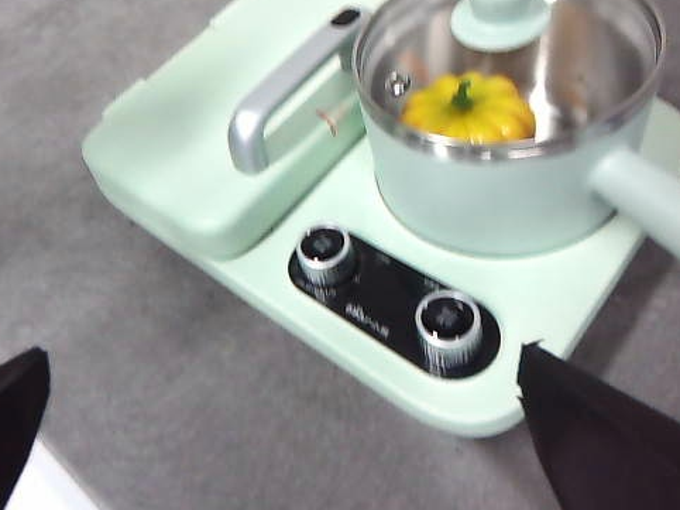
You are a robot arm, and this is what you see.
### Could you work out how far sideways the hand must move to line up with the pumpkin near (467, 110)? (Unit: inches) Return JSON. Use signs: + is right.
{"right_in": 4.2}

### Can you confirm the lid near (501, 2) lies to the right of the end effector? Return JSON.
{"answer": true}

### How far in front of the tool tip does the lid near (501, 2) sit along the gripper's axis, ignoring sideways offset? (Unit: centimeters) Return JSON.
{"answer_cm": 22.3}

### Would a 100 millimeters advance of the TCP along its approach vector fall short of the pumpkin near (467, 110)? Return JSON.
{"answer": true}

